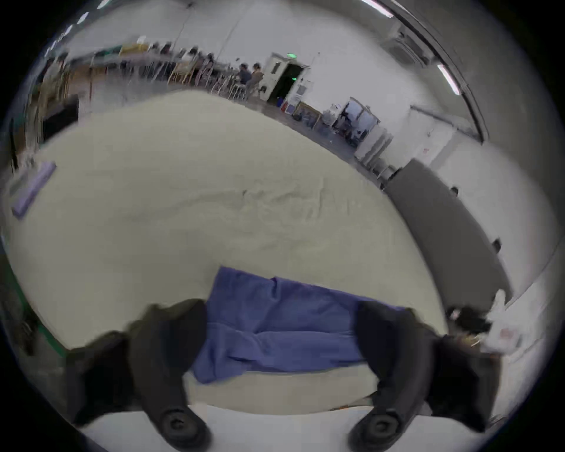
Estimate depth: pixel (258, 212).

The distance between the lens and pixel (258, 212) is 354 millimetres.

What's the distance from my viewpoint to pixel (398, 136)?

From the viewpoint of this photo, pixel (398, 136) is 5926 millimetres away.

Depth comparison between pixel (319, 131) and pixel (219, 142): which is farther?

Ranking pixel (319, 131) and pixel (219, 142) by depth, the farther comes out as pixel (319, 131).

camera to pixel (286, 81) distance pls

Measured from the camera, pixel (286, 81) is 5156 millimetres away.

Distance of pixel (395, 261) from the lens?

In this image, the depth of pixel (395, 261) is roughly 587 millimetres.

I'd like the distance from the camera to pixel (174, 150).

Judging by eye, pixel (174, 150) is 346 millimetres from the camera.

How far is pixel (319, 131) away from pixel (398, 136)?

The direct distance between pixel (319, 131) and pixel (398, 136) works out to 4164 millimetres.

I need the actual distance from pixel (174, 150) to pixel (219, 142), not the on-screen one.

The segment joining pixel (174, 150) and pixel (219, 142) has a length of 173 millimetres.

